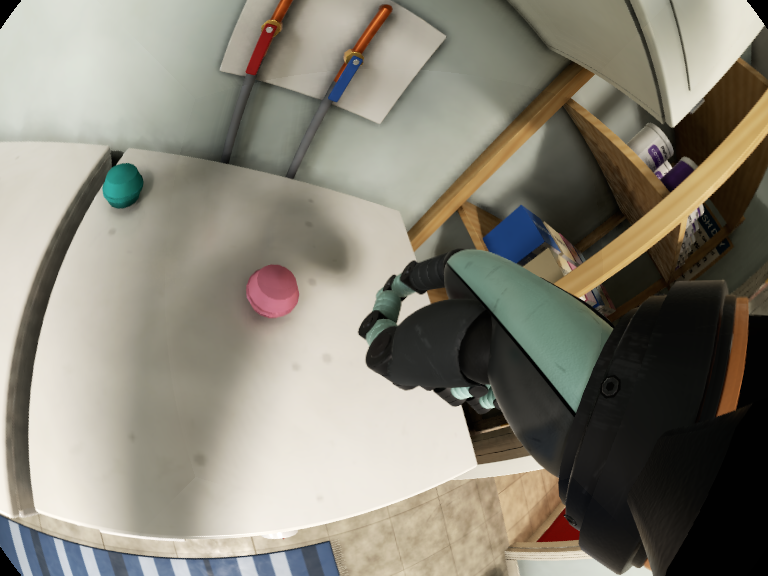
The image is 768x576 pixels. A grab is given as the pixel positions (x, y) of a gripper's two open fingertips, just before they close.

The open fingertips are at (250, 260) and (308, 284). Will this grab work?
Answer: No

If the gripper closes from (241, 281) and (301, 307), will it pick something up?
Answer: Yes

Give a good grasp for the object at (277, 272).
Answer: [[238, 280], [303, 309]]

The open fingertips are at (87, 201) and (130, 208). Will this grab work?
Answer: No

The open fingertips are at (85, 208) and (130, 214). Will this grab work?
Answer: No

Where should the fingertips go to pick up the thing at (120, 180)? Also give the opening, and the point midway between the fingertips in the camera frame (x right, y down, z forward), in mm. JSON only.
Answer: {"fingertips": [[102, 202], [144, 177]], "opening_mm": 75, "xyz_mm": [-354, -135, 245]}

